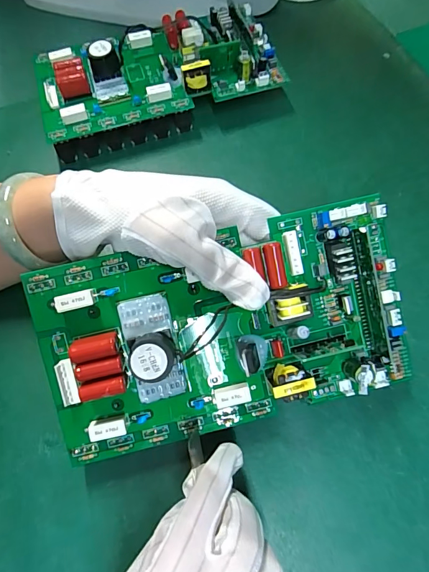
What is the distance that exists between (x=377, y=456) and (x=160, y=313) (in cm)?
17.6

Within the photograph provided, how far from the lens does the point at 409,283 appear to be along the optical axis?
30.9cm

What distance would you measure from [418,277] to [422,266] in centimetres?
1.1

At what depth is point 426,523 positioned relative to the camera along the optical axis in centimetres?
24.5

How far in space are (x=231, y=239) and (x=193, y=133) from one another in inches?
7.16

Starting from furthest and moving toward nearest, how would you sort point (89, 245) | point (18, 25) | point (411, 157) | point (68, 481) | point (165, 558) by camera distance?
point (18, 25) → point (411, 157) → point (68, 481) → point (89, 245) → point (165, 558)

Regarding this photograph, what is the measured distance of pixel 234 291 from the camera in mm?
220

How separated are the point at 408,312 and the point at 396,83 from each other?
9.76 inches

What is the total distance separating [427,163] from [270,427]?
0.275 meters

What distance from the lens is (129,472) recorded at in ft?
0.862

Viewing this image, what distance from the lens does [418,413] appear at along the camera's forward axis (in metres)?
0.271

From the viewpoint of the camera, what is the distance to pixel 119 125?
13.85 inches

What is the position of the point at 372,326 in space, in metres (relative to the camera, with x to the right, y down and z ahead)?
(0.103, 0.026, 0.252)

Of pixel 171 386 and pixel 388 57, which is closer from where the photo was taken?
pixel 171 386

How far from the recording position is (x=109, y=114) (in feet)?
1.162

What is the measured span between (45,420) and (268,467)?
0.531 feet

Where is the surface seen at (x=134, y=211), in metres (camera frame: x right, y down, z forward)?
(-0.044, -0.041, 0.213)

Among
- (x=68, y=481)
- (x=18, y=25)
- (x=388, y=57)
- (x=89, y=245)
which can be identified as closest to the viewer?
(x=89, y=245)

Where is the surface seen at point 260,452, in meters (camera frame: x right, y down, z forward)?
(0.032, 0.115, 0.265)

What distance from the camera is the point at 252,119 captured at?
380mm

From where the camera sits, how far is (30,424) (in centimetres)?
27.4

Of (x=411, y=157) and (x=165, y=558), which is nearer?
(x=165, y=558)

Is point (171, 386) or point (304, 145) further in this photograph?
point (304, 145)
